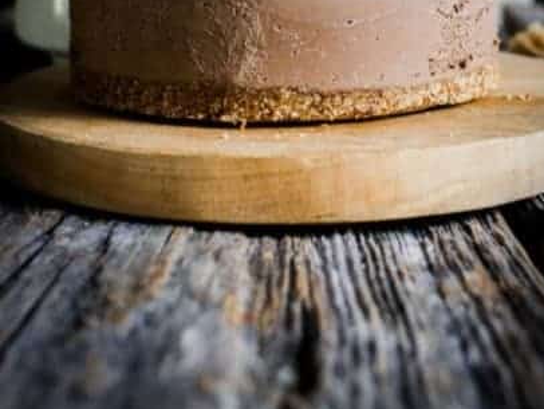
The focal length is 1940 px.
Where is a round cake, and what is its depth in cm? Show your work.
Location: (283, 24)
Endpoints: (74, 28), (496, 16)
Apparent span = √((496 - 74)² + (28 - 16)²) = 422 px
True span ≈ 20.3 cm
Distance from the camera = focal length · true span / apparent span = 1940 · 20.3 / 422 = 93.3 cm
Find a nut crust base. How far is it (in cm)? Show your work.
Location: (276, 98)
Endpoints: (79, 98), (493, 86)
Apparent span = √((493 - 79)² + (98 - 86)²) = 414 px
True span ≈ 19.9 cm
Distance from the camera = focal length · true span / apparent span = 1940 · 19.9 / 414 = 93.3 cm
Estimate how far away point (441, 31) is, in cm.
95.9
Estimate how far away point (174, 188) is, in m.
0.85
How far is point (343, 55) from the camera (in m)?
0.93
